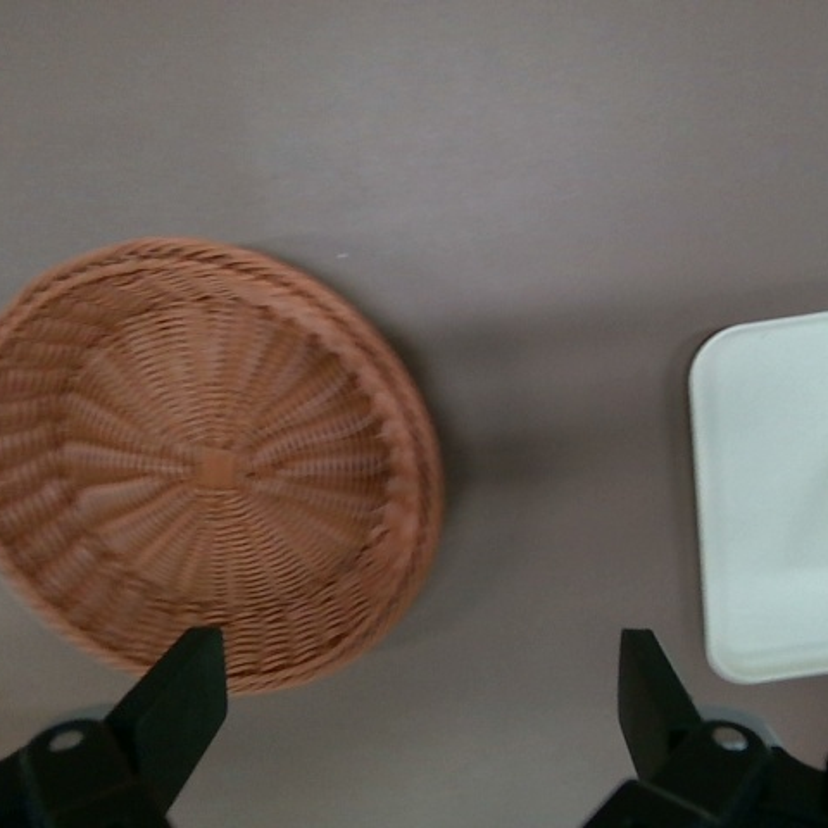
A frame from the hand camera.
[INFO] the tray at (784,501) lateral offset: right 22.5 centimeters
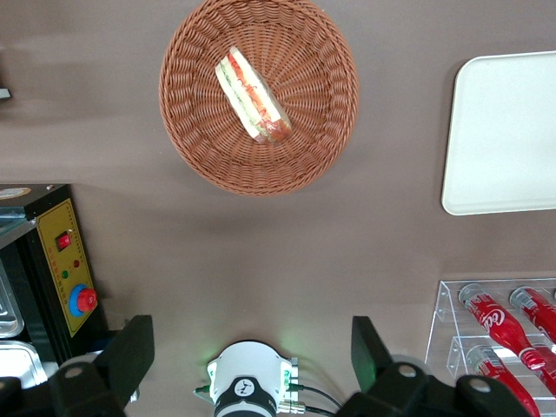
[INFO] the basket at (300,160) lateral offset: right 4.7 centimeters
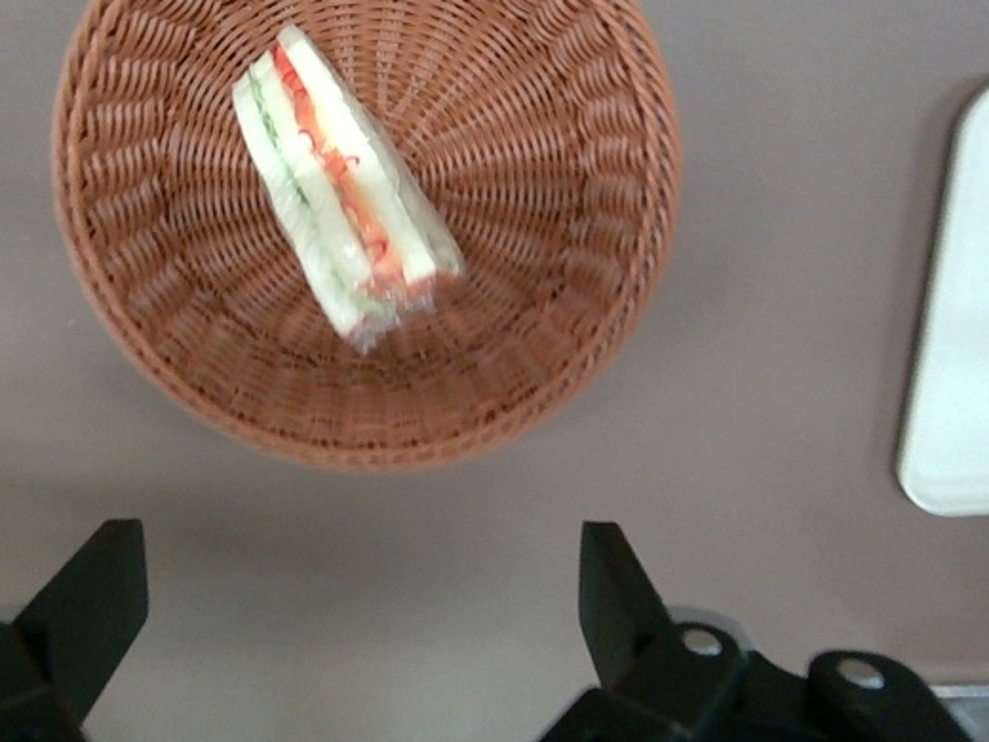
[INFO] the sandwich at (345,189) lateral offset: left 1.9 centimeters
